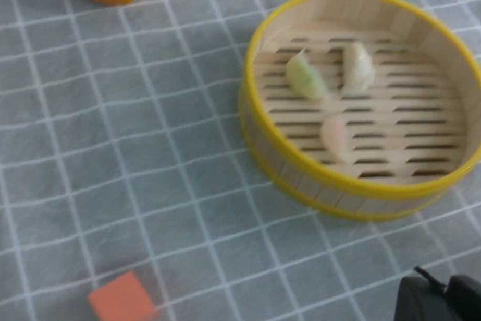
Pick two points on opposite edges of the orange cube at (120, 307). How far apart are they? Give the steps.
True size ≈ 3.6 cm
Edge pixels: (100, 319), (147, 293)
Apparent size = √((147 - 100)² + (319 - 293)²) = 54 px
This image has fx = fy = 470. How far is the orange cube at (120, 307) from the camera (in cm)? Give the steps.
Depth = focal length × true size / apparent size = 470 × 3.6 / 54 = 31.3 cm
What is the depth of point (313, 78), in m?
0.430
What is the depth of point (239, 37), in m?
0.497
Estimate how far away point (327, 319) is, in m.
0.387
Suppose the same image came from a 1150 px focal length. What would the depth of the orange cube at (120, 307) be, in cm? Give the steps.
Depth = focal length × true size / apparent size = 1150 × 3.6 / 54 = 76.7 cm
